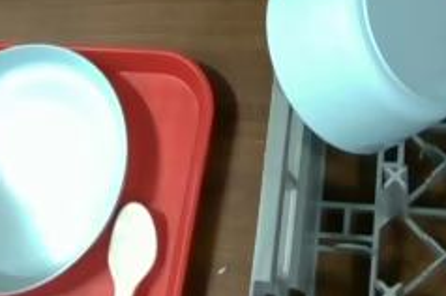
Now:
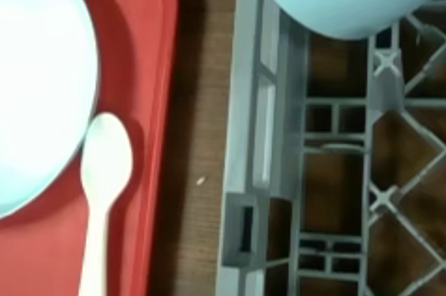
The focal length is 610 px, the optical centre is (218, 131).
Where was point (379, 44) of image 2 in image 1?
[386, 158]
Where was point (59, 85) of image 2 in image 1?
[97, 175]
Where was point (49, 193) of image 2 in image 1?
[75, 270]
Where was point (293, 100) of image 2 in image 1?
[311, 202]
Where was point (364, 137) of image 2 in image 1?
[372, 239]
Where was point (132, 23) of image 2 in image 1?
[167, 124]
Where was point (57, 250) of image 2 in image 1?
out of view
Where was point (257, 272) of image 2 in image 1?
out of view
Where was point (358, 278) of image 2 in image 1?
out of view
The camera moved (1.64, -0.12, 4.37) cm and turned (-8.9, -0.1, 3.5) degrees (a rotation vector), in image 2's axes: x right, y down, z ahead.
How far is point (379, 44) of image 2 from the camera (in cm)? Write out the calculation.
Same point in image 1: (386, 158)
Lens distortion: small
With the camera's turn undone = (386, 158) rotated by (8.9, 0.1, -3.5) degrees = (387, 53)
Parallax in y = 53 - 44 = 9 px, too small to triangulate
Estimated depth ≈ 31.6 cm
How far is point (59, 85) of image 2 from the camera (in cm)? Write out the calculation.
Same point in image 1: (97, 175)
Lens distortion: small
With the camera's turn undone = (97, 175) rotated by (8.9, 0.1, -3.5) degrees = (98, 87)
Parallax in x = 98 - 59 = 39 px
Pixels from centre = 98 - 218 = -120 px
Depth = (focal length * move right - pixels from centre * move ahead) / parallax = (610 * 1.64 - (-120) * 4.37) / 39 = (1000.4 - (-524.4)) / 39 = 1524.8 / 39 = 39.1 cm
